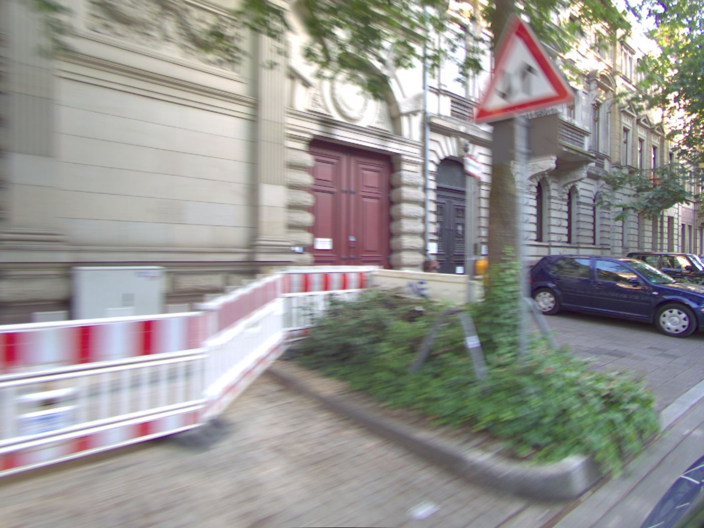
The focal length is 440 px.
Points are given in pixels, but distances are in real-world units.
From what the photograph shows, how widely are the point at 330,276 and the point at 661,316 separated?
676 centimetres

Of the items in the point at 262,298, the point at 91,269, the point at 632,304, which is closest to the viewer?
the point at 262,298

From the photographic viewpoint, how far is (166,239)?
290 inches

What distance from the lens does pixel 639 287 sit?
8.85 m

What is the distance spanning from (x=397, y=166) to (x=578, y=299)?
5183 millimetres

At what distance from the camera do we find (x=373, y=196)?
10.9 m

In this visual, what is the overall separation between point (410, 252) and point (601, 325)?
4.47 meters

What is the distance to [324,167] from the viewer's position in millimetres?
9881

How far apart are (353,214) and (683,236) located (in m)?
26.3

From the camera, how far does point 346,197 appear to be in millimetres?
10396

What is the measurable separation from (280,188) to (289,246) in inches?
43.9

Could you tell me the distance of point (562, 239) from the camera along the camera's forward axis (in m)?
17.1

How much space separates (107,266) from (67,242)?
0.73 m

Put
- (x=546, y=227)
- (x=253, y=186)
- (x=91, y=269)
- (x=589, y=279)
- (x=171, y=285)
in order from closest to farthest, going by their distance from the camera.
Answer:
(x=91, y=269), (x=171, y=285), (x=253, y=186), (x=589, y=279), (x=546, y=227)

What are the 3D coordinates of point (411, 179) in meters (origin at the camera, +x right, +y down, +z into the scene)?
(1.51, -2.08, 11.17)

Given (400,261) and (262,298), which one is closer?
(262,298)

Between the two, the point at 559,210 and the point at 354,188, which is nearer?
the point at 354,188

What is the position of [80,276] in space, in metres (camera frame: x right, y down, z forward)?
(-3.82, 0.18, 6.06)

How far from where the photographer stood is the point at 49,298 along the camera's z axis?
20.0 ft

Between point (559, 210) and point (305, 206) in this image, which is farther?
point (559, 210)

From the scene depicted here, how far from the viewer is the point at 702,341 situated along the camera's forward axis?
786 centimetres

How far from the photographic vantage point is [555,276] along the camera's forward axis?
10.2 m

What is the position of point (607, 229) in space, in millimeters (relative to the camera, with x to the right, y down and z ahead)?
(11532, -1503, 19909)
